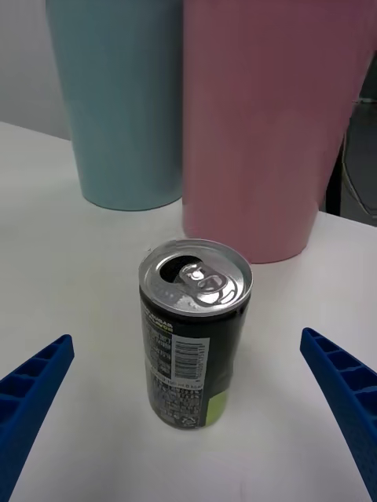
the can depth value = 12.8 cm
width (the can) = 4.6 cm
